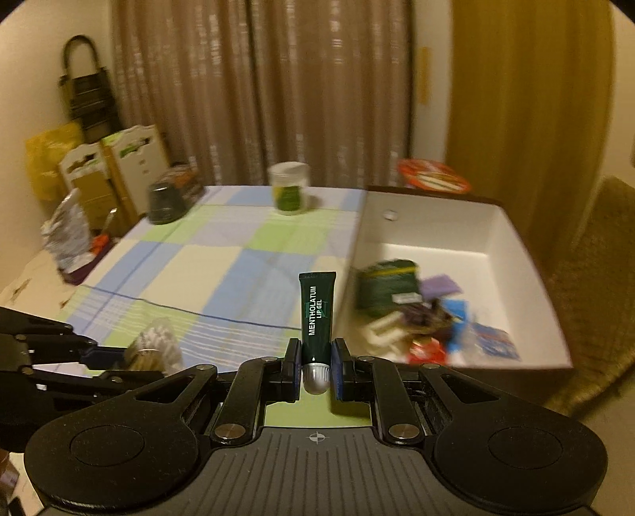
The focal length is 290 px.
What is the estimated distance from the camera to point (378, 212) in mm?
503

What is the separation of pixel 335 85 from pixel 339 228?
111.8 centimetres

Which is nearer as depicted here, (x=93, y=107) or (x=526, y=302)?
(x=526, y=302)

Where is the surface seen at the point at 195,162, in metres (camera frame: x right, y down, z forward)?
(-0.770, -0.713, 1.679)

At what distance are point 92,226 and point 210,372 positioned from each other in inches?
59.79

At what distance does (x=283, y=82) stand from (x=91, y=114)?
52.00 inches

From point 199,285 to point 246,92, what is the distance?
1.311 m

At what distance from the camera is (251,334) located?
15.70 inches

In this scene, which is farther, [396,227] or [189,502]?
[396,227]

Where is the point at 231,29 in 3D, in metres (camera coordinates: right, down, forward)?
(-0.447, -1.288, 1.109)

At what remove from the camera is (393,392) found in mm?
73

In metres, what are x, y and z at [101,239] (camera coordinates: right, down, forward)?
(-0.939, -0.153, 1.046)

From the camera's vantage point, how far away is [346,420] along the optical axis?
294 millimetres

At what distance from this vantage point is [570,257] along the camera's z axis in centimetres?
61.6

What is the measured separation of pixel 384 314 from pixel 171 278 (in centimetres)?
38.3

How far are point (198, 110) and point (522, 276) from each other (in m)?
1.766

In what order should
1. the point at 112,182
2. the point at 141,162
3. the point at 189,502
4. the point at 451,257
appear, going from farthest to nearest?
the point at 141,162 → the point at 112,182 → the point at 451,257 → the point at 189,502

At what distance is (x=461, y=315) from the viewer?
38.5cm

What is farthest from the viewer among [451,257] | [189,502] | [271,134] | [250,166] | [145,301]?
[250,166]

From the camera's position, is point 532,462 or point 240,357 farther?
point 240,357

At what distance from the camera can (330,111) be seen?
1.403 m

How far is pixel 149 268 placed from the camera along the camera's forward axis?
533 mm

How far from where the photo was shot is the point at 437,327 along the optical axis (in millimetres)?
316
